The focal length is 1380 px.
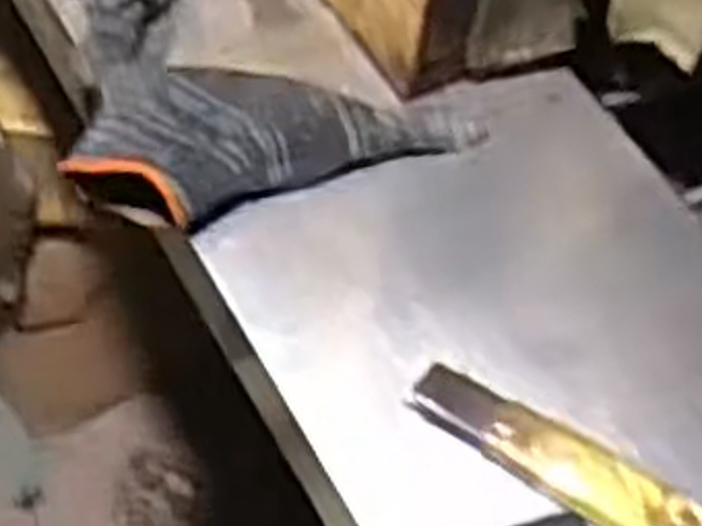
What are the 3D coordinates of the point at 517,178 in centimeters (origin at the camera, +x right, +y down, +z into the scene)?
(7.4, -3.9, 65.8)

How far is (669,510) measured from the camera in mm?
557

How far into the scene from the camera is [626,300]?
0.631 m

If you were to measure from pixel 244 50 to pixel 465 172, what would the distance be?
127 millimetres

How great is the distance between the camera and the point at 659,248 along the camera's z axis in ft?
2.104

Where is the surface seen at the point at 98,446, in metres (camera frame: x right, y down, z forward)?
(-0.246, 0.180, 1.326)

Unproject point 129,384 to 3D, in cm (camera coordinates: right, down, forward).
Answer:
(-19.7, 10.9, 121.1)

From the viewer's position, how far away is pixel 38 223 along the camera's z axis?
102.9 centimetres

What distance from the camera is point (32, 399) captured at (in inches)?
48.34

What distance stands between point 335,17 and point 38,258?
1.494 feet

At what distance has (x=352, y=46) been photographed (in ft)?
2.274

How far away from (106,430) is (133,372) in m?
0.166

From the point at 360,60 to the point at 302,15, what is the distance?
40 mm

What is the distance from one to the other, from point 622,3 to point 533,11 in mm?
39

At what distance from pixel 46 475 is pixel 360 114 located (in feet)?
2.519

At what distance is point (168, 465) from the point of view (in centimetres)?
126.9

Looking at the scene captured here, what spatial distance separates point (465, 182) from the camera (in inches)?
26.11

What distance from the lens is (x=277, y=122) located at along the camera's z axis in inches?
24.86
